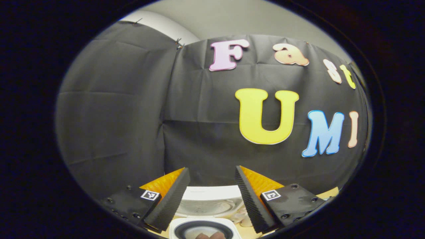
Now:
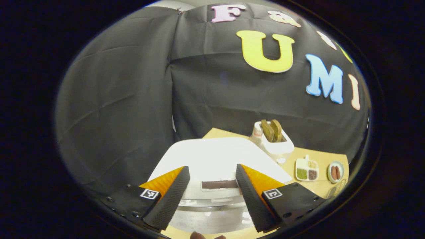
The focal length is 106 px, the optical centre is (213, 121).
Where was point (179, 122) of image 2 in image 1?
hidden
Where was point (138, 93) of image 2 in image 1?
[130, 154]
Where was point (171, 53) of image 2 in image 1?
[164, 110]
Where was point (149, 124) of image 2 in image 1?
[141, 182]
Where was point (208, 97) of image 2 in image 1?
[200, 166]
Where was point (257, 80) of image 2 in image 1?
[252, 153]
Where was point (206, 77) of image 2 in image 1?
[199, 146]
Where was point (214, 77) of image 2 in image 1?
[207, 148]
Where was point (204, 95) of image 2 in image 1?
[196, 164]
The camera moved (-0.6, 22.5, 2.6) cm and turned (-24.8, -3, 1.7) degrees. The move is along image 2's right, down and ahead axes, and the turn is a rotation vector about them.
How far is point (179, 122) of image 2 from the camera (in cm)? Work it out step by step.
In image 1: hidden, so can't triangulate
Depth by eye ≈ 91.1 cm
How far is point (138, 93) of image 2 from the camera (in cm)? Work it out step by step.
In image 1: (130, 154)
Lens distortion: too large to triangulate
Depth by eye ≈ 54.3 cm
